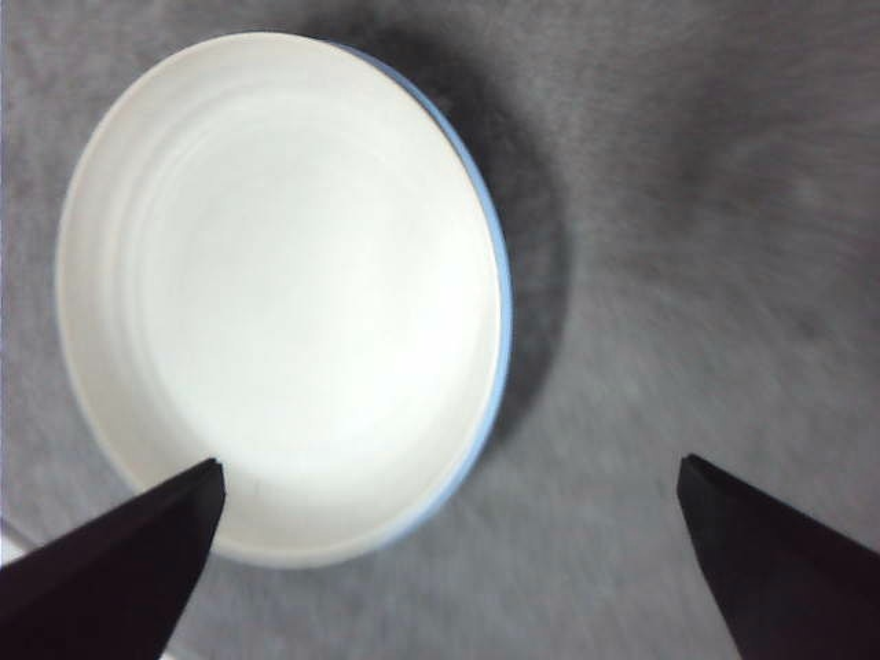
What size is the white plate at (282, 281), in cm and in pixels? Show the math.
Real size: about 19.5 cm
Edge pixels: (283, 35), (283, 564)
Apparent size = 564 - 35 = 529 px
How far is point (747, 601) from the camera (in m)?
0.099
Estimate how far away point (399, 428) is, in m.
0.241
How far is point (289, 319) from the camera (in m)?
0.257
